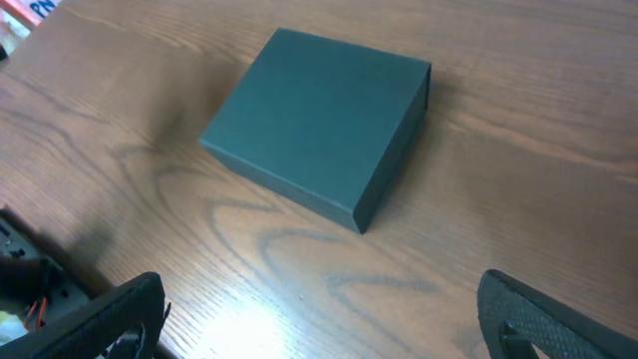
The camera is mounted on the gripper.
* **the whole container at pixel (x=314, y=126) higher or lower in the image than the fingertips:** higher
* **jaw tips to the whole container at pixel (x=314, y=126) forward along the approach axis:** 25cm
